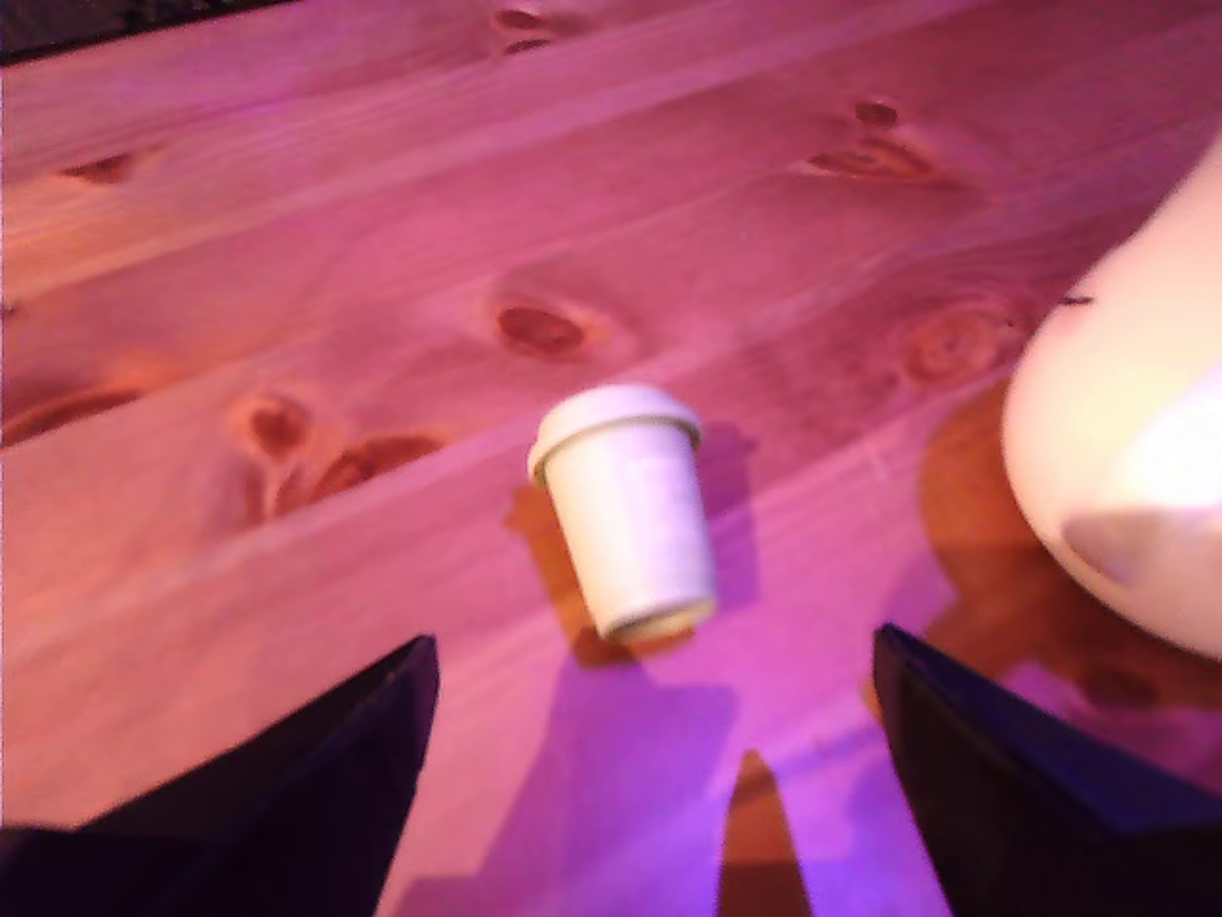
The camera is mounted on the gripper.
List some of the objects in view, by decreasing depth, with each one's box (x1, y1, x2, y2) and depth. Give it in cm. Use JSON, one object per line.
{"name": "white paper cup", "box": [529, 384, 716, 640], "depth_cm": 15.8}
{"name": "white rounded object", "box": [1002, 138, 1222, 659], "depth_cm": 14.6}

